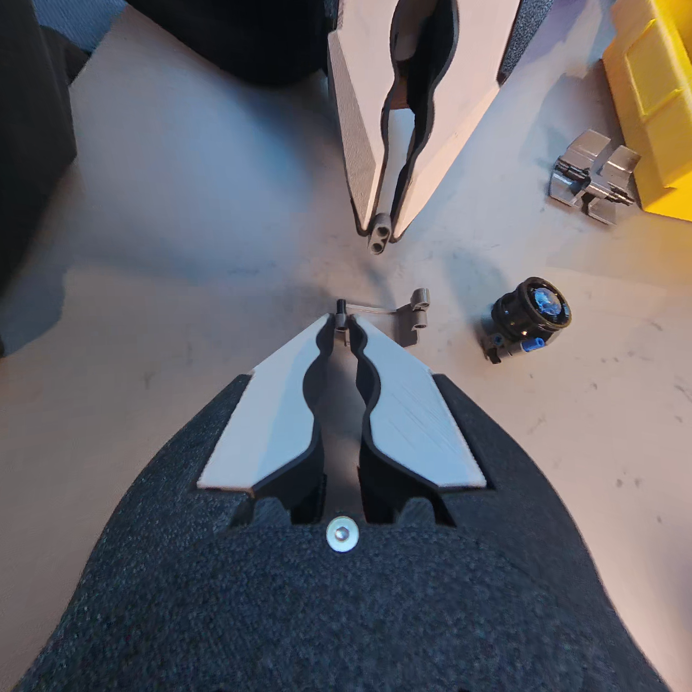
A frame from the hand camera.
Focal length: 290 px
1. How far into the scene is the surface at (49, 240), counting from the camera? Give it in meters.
0.147 m from the camera.
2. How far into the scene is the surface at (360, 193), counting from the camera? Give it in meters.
0.114 m from the camera.
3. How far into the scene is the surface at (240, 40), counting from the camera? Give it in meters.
0.188 m from the camera.
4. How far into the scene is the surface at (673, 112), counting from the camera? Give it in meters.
0.201 m from the camera.
